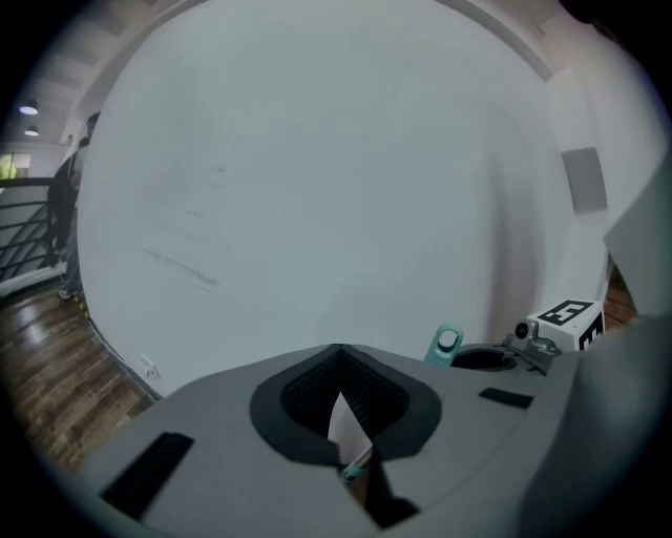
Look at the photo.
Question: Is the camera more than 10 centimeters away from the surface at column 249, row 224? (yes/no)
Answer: yes

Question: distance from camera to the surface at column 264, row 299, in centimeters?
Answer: 26.7

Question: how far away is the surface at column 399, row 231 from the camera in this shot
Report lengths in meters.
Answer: 0.239

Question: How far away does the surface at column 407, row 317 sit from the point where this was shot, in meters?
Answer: 0.273

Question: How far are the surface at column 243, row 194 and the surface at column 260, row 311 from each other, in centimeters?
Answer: 20.7

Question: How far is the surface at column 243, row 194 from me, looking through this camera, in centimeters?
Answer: 22.6

